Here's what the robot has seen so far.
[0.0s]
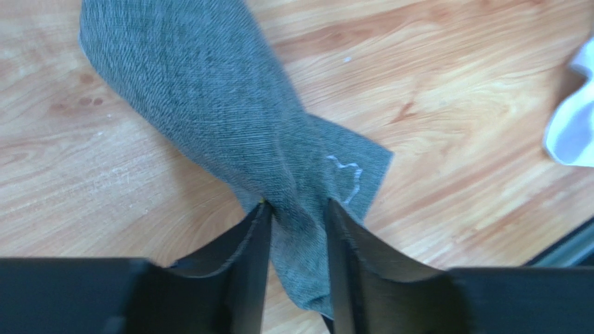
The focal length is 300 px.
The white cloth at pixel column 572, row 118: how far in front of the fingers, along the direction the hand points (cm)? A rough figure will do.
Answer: 13 centimetres
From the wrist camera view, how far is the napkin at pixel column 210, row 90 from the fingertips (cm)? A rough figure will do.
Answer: 7 centimetres
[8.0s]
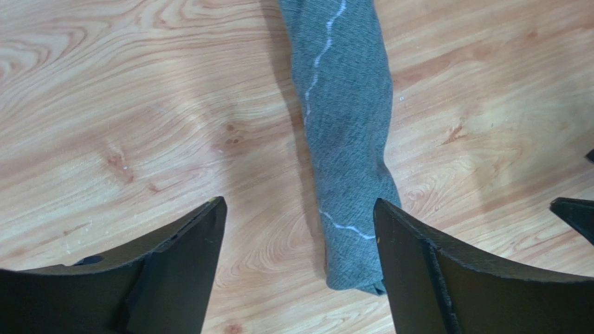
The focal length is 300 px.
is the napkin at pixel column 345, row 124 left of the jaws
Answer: no
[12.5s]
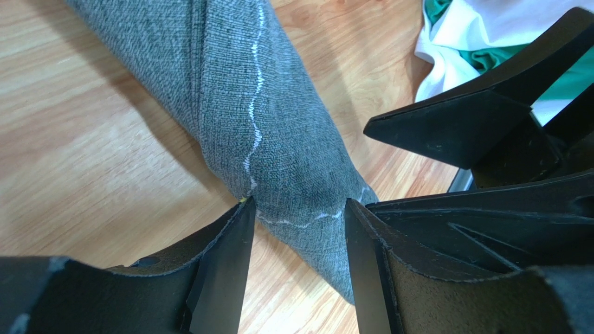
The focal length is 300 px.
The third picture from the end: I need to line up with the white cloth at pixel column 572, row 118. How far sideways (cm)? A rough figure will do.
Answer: right by 25 centimetres
